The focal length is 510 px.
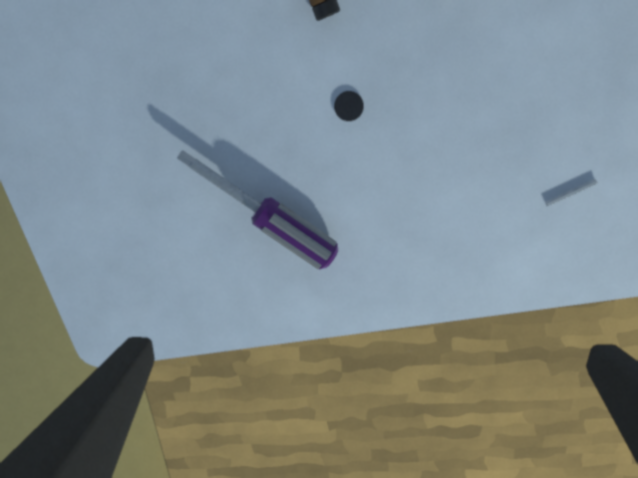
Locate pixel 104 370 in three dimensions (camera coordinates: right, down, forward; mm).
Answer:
(-37, 23, 89)

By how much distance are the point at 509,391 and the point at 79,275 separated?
1.140 ft

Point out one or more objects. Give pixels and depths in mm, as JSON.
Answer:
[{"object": "screwdriver", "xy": [275, 220], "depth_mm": 337}, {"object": "coin", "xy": [349, 106], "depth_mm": 328}]

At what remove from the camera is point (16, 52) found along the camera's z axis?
0.327 meters

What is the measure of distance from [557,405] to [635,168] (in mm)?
197

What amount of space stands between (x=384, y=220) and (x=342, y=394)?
156 millimetres

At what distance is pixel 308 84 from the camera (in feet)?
1.068

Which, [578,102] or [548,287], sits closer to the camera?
[578,102]

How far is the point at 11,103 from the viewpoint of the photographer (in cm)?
34.0

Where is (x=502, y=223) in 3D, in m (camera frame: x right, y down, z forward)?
(0.127, -0.011, 0.355)

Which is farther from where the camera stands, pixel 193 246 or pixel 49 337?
pixel 49 337

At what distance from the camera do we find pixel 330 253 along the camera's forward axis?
1.137 ft

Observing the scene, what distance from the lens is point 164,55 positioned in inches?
12.72

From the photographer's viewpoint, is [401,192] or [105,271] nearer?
[401,192]

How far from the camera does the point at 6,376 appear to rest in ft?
4.719

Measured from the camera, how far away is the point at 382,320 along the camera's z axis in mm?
391

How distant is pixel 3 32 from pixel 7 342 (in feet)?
4.308

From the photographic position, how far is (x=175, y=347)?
410mm
